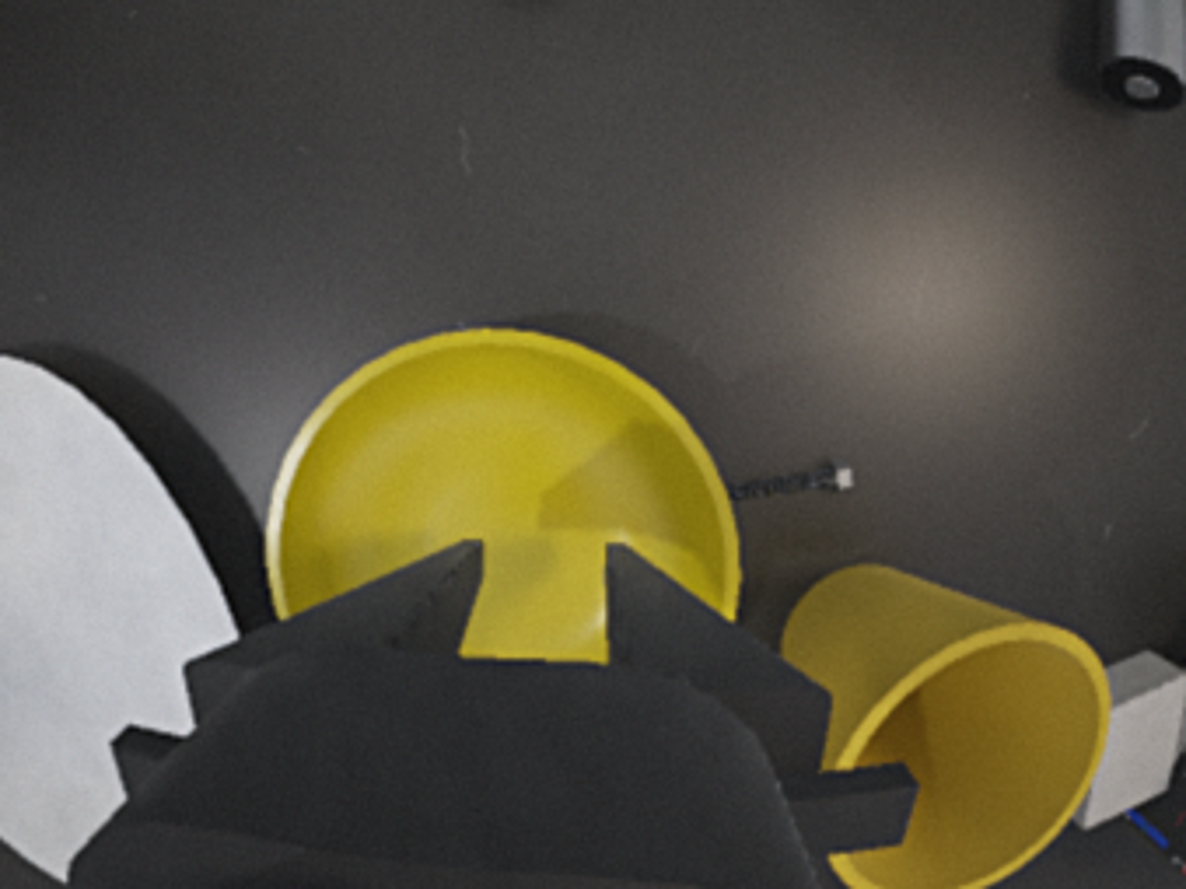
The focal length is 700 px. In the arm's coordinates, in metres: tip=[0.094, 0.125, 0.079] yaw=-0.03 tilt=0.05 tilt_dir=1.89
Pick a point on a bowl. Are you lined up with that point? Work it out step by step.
Bowl: pixel (502, 477)
Spot straight below the gripper: (552, 531)
Error right in the image ≈ -0.013 m
Error up in the image ≈ 0.015 m
Image right, in the arm's axes = (cos(yaw), sin(yaw)) = (cos(-0.03), sin(-0.03)) = (1.000, -0.030)
Image up, in the arm's axes = (-sin(yaw), cos(yaw)) = (0.030, 1.000)
Move = error right · image right + error up · image up = -0.013 · (1.000, -0.030) + 0.015 · (0.030, 1.000) = (-0.013, 0.015) m
Goal = tip + move = (0.094, 0.125) + (-0.013, 0.015) = (0.081, 0.140) m
Distance to move = √((-0.013)² + 0.015²) = 0.01985 m
Lined up (within 0.02 m)? 0.01985 < 0.02, so yes
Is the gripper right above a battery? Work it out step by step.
Battery: pixel (1142, 19)
Spot straight below the gripper: (552, 531)
Error right in the image ≈ 0.178 m
Error up in the image ≈ 0.155 m
Image right, in the arm's axes = (cos(yaw), sin(yaw)) = (cos(-0.03), sin(-0.03)) = (1.000, -0.030)
Image up, in the arm's axes = (-sin(yaw), cos(yaw)) = (0.030, 1.000)
Move = error right · image right + error up · image up = 0.178 · (1.000, -0.030) + 0.155 · (0.030, 1.000) = (0.183, 0.150) m
Goal = tip + move = (0.094, 0.125) + (0.183, 0.150) = (0.277, 0.275) m
Distance to move = √(0.183² + 0.150²) = 0.237 m
Lined up (within 0.02 m)? 0.237 ≥ 0.02, so no
